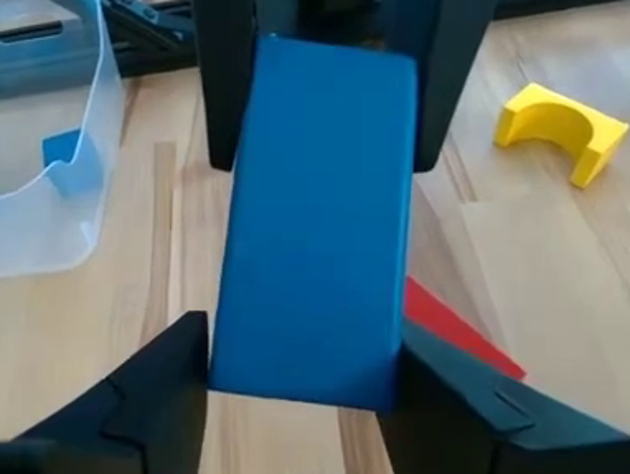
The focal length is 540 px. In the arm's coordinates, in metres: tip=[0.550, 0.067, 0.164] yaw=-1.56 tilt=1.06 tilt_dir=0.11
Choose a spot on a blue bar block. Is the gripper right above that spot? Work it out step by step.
Blue bar block: pixel (307, 327)
Where the gripper would land: (292, 330)
Offset right in the picture ≈ 0.004 m
Offset up in the picture ≈ -0.011 m
Picture right, in the arm's axes = (cos(yaw), sin(yaw)) = (cos(-1.56), sin(-1.56)) = (0.011, -1.000)
Picture up, in the arm's axes = (-sin(yaw), cos(yaw)) = (1.000, 0.011)
Move = offset right × picture right + offset up × picture up = 0.004 × (0.011, -1.000) + (-0.011) × (1.000, 0.011) = (-0.011, -0.004) m
Goal = tip + move = (0.550, 0.067) + (-0.011, -0.004) = (0.539, 0.063) m
Length of the move = √((-0.011)² + (-0.004)²) = 0.012 m
Lined up (within 0.02 m)? 0.012 < 0.02, so yes
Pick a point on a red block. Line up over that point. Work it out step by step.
Red block: pixel (429, 312)
Where the gripper would land: (292, 330)
Offset right in the picture ≈ 0.059 m
Offset up in the picture ≈ 0.087 m
Picture right, in the arm's axes = (cos(yaw), sin(yaw)) = (cos(-1.56), sin(-1.56)) = (0.011, -1.000)
Picture up, in the arm's axes = (-sin(yaw), cos(yaw)) = (1.000, 0.011)
Move = offset right × picture right + offset up × picture up = 0.059 × (0.011, -1.000) + 0.087 × (1.000, 0.011) = (0.088, -0.058) m
Goal = tip + move = (0.550, 0.067) + (0.088, -0.058) = (0.638, 0.009) m
Length of the move = √(0.088² + (-0.058)²) = 0.105 m
Lined up before moving (within 0.02 m)? 0.105 ≥ 0.02, so no
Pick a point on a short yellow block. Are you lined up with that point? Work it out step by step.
Short yellow block: pixel (546, 116)
Where the gripper would land: (292, 330)
Offset right in the picture ≈ 0.152 m
Offset up in the picture ≈ 0.208 m
Picture right, in the arm's axes = (cos(yaw), sin(yaw)) = (cos(-1.56), sin(-1.56)) = (0.011, -1.000)
Picture up, in the arm's axes = (-sin(yaw), cos(yaw)) = (1.000, 0.011)
Move = offset right × picture right + offset up × picture up = 0.152 × (0.011, -1.000) + 0.208 × (1.000, 0.011) = (0.210, -0.150) m
Goal = tip + move = (0.550, 0.067) + (0.210, -0.150) = (0.760, -0.083) m
Length of the move = √(0.210² + (-0.150)²) = 0.258 m
Lined up (within 0.02 m)? 0.258 ≥ 0.02, so no
